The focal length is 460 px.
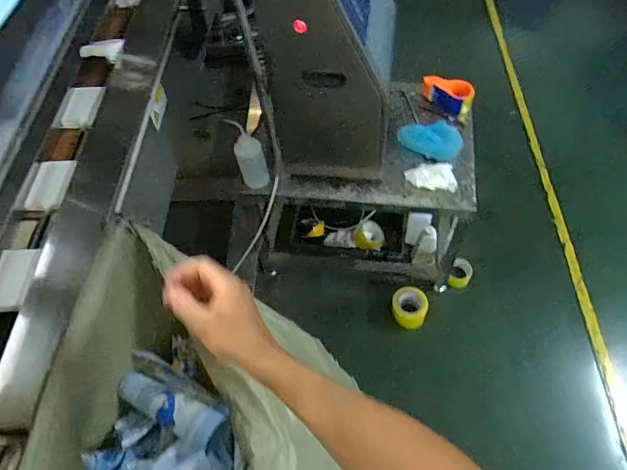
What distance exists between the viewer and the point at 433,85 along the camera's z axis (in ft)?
4.71

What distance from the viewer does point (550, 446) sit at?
1.46 meters

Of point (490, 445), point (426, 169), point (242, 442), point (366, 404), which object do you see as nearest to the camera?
point (366, 404)

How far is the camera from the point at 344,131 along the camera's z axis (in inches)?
46.96

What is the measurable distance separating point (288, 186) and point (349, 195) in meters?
0.17

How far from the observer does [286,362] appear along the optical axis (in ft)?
1.62

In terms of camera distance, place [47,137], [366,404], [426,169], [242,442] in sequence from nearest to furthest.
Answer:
1. [366,404]
2. [242,442]
3. [47,137]
4. [426,169]

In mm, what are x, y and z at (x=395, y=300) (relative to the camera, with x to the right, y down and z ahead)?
(273, 217, 1519)

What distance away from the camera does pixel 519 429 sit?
153.0 centimetres

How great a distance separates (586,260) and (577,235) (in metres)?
0.12

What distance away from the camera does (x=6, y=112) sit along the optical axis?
53.5cm

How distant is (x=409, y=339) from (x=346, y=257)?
15.30 inches

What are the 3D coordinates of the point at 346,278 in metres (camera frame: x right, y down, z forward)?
(0.128, 0.162, 1.728)

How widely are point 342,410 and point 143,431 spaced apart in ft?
1.40

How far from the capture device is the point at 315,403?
0.48 meters

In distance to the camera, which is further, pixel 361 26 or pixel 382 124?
pixel 382 124

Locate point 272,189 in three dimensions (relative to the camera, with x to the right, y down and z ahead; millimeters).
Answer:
(-113, -127, 1301)

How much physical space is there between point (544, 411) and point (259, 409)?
117.4 centimetres

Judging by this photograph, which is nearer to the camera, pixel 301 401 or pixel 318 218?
pixel 301 401

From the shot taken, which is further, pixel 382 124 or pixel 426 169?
pixel 426 169

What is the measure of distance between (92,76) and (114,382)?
0.64 meters

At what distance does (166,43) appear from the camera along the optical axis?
1093 millimetres

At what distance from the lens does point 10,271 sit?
769mm
